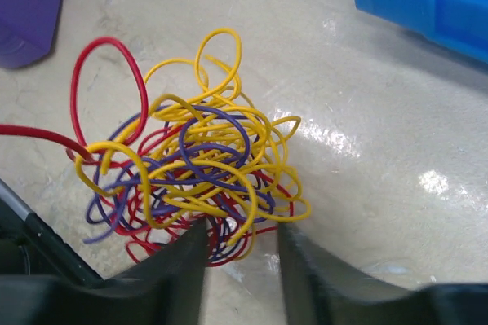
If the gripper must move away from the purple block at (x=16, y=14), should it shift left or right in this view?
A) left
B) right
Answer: B
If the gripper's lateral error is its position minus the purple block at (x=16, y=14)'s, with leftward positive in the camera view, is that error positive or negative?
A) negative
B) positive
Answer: A
